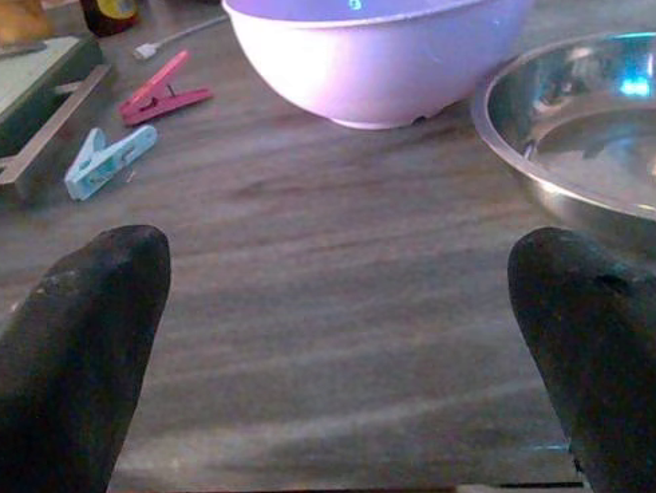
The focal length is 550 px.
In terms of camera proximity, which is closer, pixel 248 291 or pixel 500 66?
pixel 248 291

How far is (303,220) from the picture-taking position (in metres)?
0.197

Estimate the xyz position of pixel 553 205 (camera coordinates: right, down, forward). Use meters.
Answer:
(0.069, -0.013, 0.167)

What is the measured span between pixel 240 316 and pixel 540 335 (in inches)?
3.77

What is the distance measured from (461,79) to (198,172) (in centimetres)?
11.6

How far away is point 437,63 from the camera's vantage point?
0.643 feet

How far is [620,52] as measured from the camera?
8.50 inches

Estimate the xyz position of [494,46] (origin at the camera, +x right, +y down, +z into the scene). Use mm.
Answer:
(63, -76, 203)

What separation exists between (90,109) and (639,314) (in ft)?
0.958

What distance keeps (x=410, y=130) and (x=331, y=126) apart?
0.037 metres

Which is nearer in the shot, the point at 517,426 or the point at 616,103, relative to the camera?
the point at 517,426

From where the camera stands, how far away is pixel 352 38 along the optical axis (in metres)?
0.184

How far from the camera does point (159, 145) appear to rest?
25.9 cm

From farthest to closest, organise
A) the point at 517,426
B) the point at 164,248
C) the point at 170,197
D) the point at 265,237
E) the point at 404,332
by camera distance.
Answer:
the point at 170,197, the point at 265,237, the point at 404,332, the point at 517,426, the point at 164,248

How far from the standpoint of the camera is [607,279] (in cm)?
7.6

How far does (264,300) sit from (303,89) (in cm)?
9.3

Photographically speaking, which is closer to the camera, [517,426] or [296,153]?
[517,426]

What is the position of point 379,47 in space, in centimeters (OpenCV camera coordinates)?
(1.8, -6.9, 18.6)

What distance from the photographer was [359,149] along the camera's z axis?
9.05 inches

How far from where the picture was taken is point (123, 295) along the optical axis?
0.254 feet

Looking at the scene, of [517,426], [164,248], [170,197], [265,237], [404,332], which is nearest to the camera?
[164,248]

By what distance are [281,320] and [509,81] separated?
13.0 centimetres

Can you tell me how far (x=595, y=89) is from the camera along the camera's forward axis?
0.216 m
